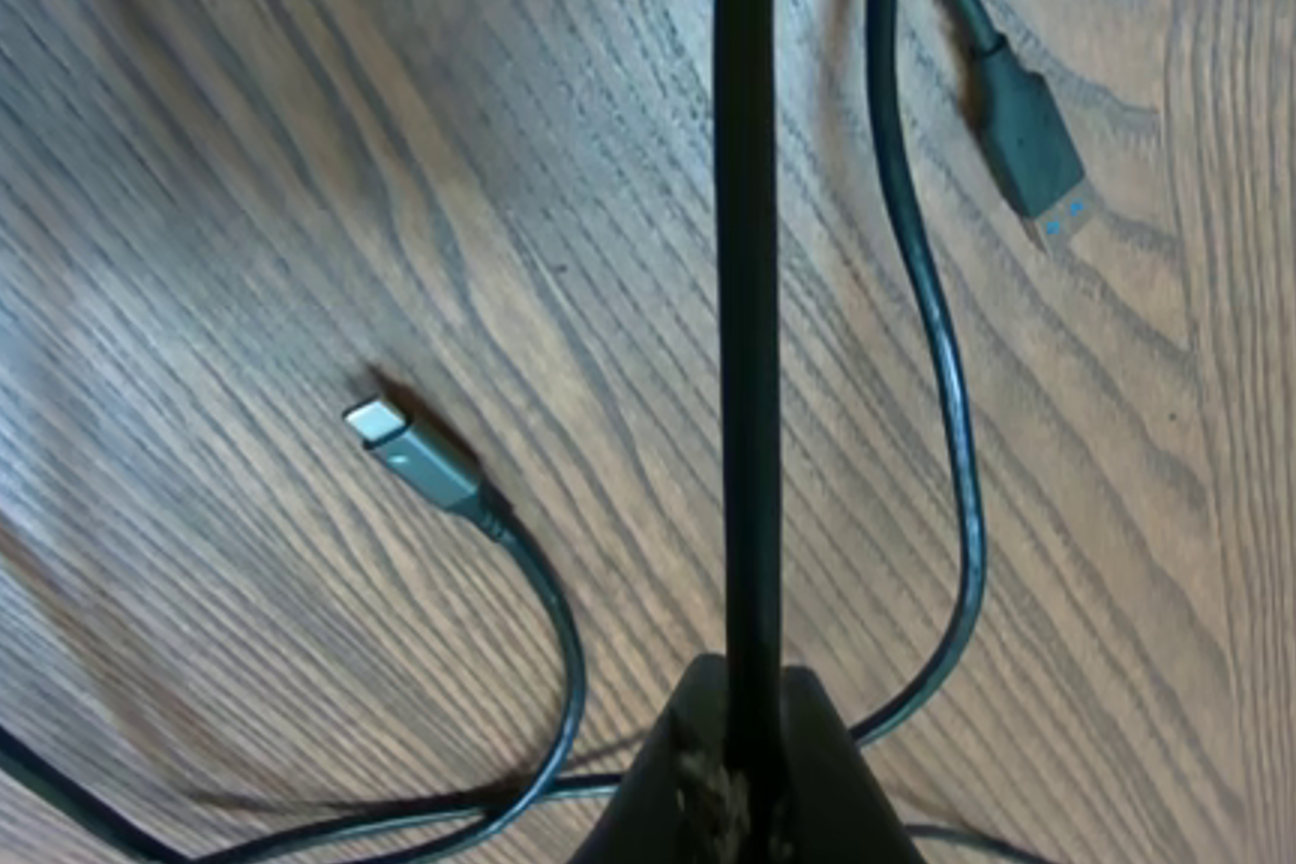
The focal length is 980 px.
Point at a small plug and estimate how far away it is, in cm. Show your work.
Position in the image: (1027, 145)
Edge pixels: (987, 160), (1065, 129)
Size in the image = sqrt((1065 - 987)^2 + (160 - 129)^2) = 84 px
Real size ≈ 1.6 cm
Distance = focal length * real size / size in the image = 980 * 1.6 / 84 = 18.7 cm
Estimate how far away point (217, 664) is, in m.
0.197
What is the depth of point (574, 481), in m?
0.199
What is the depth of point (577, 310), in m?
0.179
